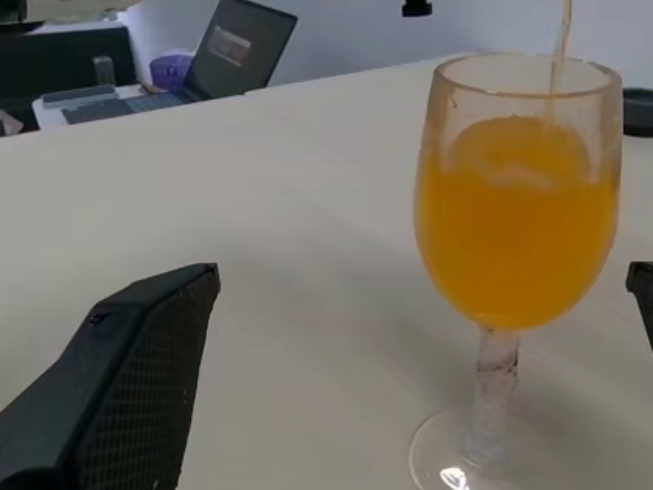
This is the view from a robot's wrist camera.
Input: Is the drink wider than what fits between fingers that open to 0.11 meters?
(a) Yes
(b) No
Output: b
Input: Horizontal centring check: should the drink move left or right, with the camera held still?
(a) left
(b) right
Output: a
